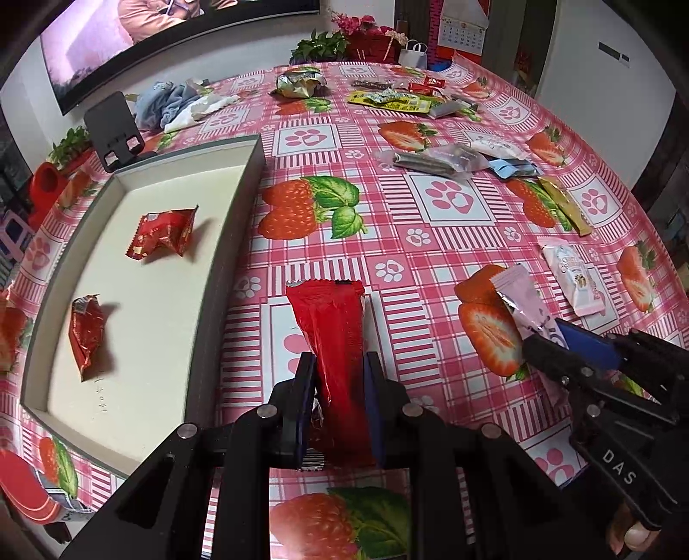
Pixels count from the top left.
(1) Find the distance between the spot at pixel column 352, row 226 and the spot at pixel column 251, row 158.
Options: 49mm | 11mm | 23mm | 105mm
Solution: 105mm
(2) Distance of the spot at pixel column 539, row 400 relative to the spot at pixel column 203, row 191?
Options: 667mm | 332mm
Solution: 332mm
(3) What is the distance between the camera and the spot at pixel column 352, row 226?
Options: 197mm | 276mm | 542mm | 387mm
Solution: 197mm
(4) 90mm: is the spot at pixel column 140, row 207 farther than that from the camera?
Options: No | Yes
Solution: Yes
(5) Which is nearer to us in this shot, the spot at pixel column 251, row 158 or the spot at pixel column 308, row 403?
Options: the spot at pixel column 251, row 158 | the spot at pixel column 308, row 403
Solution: the spot at pixel column 308, row 403
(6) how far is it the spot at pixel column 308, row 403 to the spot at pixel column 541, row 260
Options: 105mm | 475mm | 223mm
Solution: 223mm
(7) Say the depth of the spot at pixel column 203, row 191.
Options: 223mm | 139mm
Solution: 223mm
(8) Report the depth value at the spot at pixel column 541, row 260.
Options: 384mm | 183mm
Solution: 183mm
